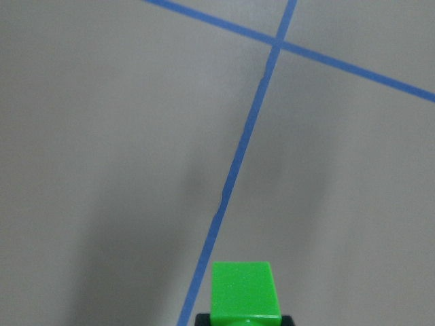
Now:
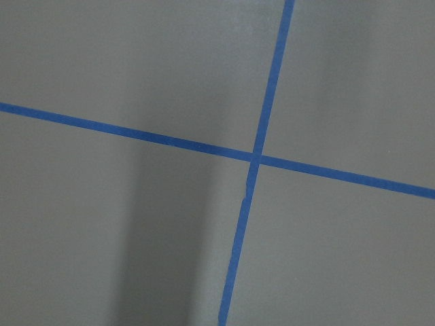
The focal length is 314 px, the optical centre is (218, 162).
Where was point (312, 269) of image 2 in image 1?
[320, 156]
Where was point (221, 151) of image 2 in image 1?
[245, 33]
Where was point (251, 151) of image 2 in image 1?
[274, 36]
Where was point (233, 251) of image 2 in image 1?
[245, 129]
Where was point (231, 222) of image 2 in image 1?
[247, 100]
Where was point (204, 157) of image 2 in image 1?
[228, 37]
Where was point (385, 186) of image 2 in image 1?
[391, 87]
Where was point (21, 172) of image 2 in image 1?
[39, 24]
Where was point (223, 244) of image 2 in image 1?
[236, 121]
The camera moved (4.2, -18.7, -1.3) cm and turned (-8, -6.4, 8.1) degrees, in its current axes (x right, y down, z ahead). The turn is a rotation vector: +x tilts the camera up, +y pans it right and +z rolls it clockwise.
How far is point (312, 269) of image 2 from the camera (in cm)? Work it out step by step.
Same point in image 1: (320, 156)
Lens distortion: small
Corrected for the turn = (320, 156) rotated by (8, 6.4, -8.1) degrees = (357, 93)
Parallax in y = 93 - 269 = -176 px
Pixels from centre = 93 - 162 = -69 px
Depth = (focal length × move down - pixels from centre × move ahead) / parallax = (314 × (-18.7) - (-69) × (-1.3)) / (-176) = (-5871.8 - 89.7) / (-176) = -5961.5 / (-176) = 33.9 cm
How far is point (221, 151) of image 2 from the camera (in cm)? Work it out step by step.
Same point in image 1: (245, 33)
Lens distortion: small
Corrected for the turn = (245, 33) rotated by (8, 6.4, -8.1) degrees = (261, -29)
Parallax in y = -29 - 151 = -180 px
Pixels from centre = -29 - 162 = -191 px
Depth = (focal length × move down - pixels from centre × move ahead) / parallax = (314 × (-18.7) - (-191) × (-1.3)) / (-180) = (-5871.8 - 248.3) / (-180) = -6120.1 / (-180) = 34.0 cm
